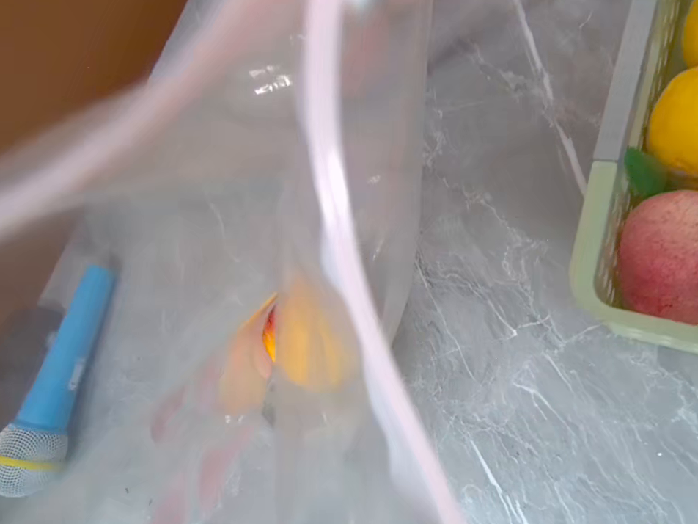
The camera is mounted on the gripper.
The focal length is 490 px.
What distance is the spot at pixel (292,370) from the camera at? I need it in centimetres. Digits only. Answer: 35.8
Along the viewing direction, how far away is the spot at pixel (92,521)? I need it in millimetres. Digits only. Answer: 419
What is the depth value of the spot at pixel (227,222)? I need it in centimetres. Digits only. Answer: 43.4
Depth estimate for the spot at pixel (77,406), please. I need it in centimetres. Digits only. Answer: 46.3
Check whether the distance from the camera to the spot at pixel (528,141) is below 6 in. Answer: No.
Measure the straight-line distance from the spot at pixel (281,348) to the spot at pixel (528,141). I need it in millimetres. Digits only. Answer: 217
